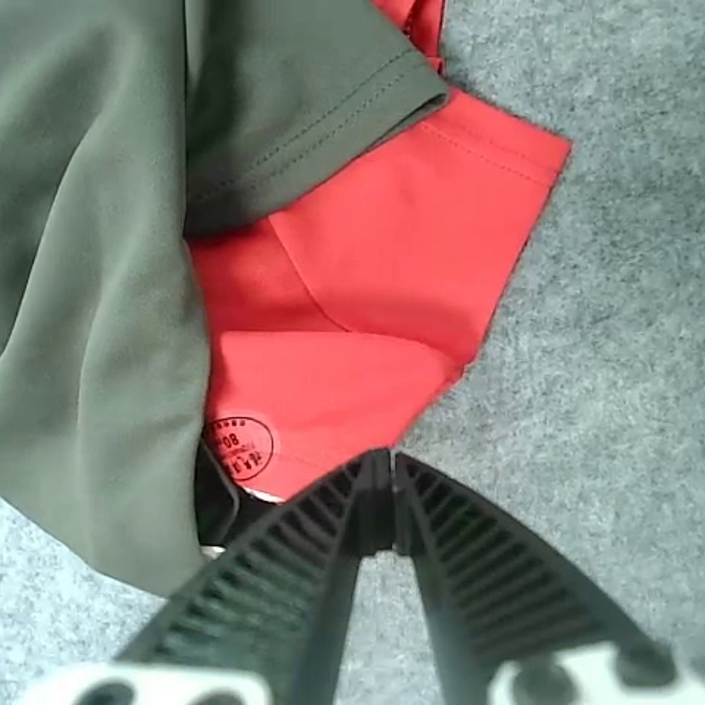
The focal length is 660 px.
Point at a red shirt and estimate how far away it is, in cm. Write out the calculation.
Pixel: (391, 281)
Edge pixels: (210, 393), (549, 193)
Apparent size = sqrt((549 - 210)^2 + (393 - 193)^2) = 394 px
Actual size ≈ 13.5 cm
Distance = focal length * actual size / apparent size = 660 * 13.5 / 394 = 22.6 cm
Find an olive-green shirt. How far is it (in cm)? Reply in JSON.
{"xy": [82, 250], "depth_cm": 20.5}
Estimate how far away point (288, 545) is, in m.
0.101
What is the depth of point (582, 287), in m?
0.243
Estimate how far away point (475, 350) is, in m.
0.244
